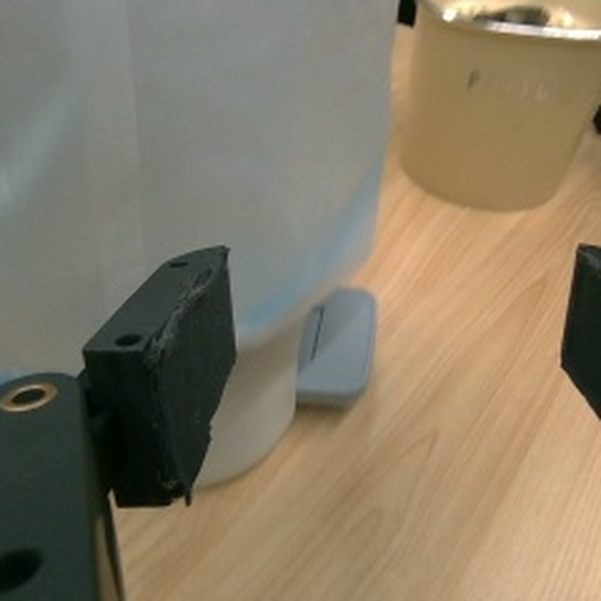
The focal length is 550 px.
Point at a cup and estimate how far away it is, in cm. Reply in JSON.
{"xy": [512, 61], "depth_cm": 32.2}
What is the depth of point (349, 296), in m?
0.294
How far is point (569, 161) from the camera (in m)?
0.399
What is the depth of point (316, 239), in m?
0.160
